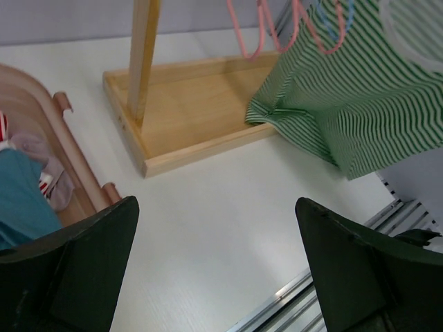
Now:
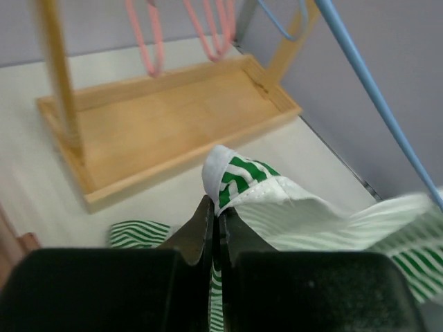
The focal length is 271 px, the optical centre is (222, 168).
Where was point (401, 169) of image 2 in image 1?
[422, 174]
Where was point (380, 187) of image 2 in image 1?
[399, 189]
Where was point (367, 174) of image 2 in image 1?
[388, 176]
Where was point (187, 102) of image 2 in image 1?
[230, 90]
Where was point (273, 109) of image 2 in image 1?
hidden
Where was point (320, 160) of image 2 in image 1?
hidden
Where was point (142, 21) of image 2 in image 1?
[196, 9]
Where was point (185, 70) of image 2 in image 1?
[231, 59]
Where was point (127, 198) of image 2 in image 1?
[175, 169]
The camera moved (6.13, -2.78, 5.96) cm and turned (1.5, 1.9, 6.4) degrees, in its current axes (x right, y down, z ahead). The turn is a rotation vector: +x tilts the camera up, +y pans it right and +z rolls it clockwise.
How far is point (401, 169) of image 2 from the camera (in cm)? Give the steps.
Match in image 1: (422, 174)
Lens distortion: small
Corrected for the turn = (422, 174) rotated by (-1.5, -1.9, -6.4) degrees = (408, 160)
Disparity in y = 160 − 169 = -9 px, too small to triangulate
Depth ≈ 71.6 cm
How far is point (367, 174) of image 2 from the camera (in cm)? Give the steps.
Match in image 1: (388, 176)
Lens distortion: small
Corrected for the turn = (388, 176) rotated by (-1.5, -1.9, -6.4) degrees = (376, 165)
Disparity in x = 376 − 367 = 9 px, too small to triangulate
Depth ≈ 78.8 cm
